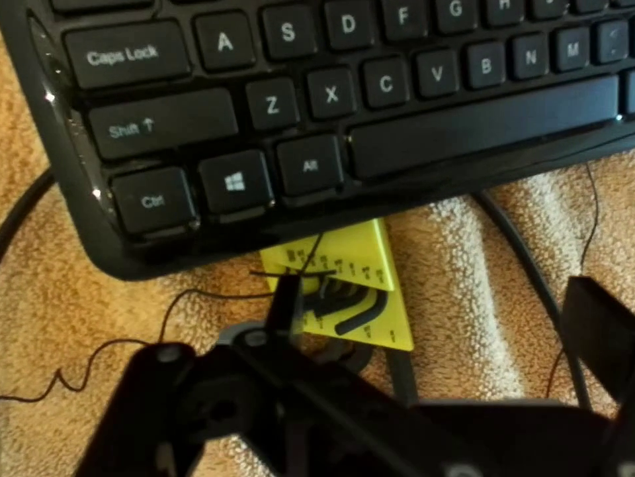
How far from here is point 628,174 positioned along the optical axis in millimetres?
223

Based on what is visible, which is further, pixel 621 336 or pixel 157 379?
pixel 621 336

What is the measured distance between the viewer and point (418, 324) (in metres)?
0.209

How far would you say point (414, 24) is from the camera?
6.15 inches

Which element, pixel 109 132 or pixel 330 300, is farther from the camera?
pixel 330 300

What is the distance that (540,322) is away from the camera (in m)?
0.226

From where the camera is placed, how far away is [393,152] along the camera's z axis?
162 mm

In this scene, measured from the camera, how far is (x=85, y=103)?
0.459 ft

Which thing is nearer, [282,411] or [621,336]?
[282,411]

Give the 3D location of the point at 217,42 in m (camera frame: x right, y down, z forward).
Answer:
(-0.029, -0.058, 0.146)

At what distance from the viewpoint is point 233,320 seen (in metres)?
0.191

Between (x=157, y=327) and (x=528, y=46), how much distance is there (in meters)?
0.167

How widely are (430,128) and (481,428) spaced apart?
10.6cm

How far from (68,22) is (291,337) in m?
0.105

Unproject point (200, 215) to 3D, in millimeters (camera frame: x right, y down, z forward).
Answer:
(-36, -7, 154)

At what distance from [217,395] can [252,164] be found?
72 mm

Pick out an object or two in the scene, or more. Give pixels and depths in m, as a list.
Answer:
- black keyboard (335, 133): 0.159 m

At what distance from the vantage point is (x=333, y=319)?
0.617 feet
